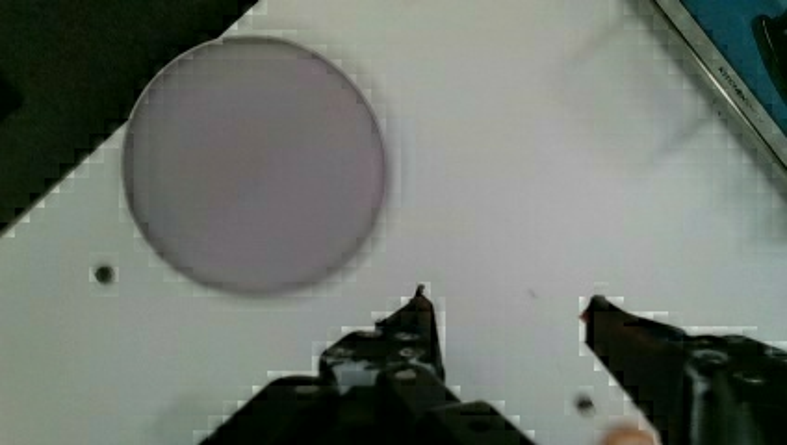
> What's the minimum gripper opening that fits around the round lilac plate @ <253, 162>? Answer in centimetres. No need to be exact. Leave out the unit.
23
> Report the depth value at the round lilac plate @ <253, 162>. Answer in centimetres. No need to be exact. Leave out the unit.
50
